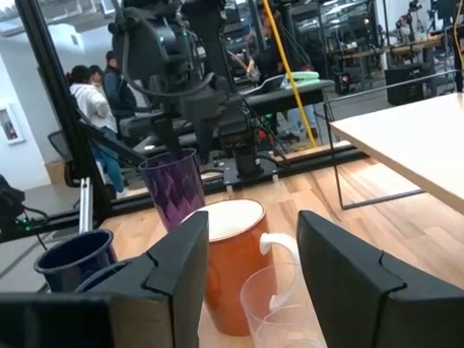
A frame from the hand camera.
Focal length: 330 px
How far apart sideways are the gripper tips and the white handle, and in what direction (cm)? Return JSON. Count right as positive. -> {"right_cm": 2.8}
What's the vertical misalignment between the gripper heading and the orange-brown mug at (240, 255), seen in the wrist cam (cm)? Return JSON. Count up as positive. -> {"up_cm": -12.7}
Give the straight-line distance between the dark navy mug at (85, 263) and the tool tip. Report lengths in cm. Return JSON. -> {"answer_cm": 35.6}
How far into the scene is the translucent purple tumbler, counting from the camera (cm)? Return JSON. -> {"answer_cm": 43.1}
Project the fingertip-to-orange-brown mug at (240, 255) vector onto the approach axis: how long is it (cm)? Return JSON. -> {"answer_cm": 15.8}
Is the translucent purple tumbler right of the gripper or left of it? Return JSON. -> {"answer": "left"}
